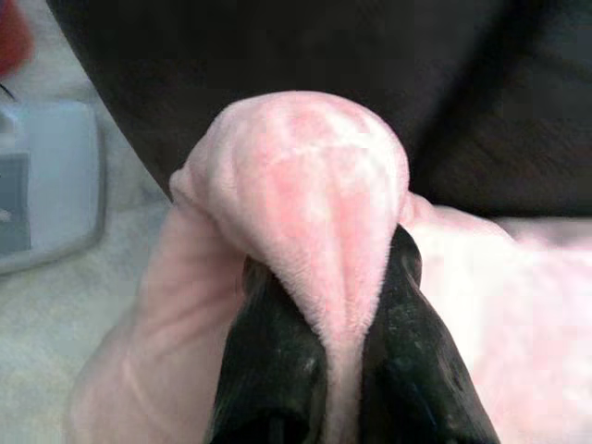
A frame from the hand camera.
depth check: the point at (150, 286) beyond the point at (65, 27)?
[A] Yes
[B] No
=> [B] No
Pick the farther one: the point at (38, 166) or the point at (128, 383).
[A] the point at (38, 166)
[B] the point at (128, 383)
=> [A] the point at (38, 166)
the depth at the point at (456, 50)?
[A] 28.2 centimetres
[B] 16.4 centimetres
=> [B] 16.4 centimetres
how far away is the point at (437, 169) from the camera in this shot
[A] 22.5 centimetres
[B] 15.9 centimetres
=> [A] 22.5 centimetres
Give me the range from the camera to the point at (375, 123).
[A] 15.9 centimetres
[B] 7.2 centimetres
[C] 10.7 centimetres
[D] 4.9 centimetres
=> [B] 7.2 centimetres
